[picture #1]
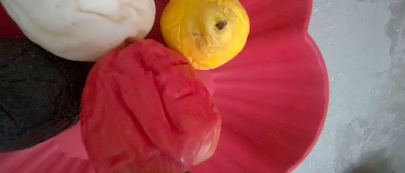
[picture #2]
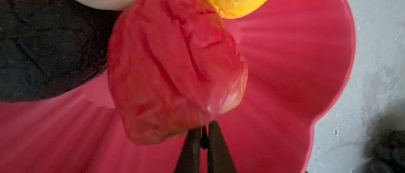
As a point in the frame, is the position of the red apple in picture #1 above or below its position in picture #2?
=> Below.
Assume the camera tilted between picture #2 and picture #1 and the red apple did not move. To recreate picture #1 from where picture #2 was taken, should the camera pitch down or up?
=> Up.
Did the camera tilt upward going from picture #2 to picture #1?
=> Yes.
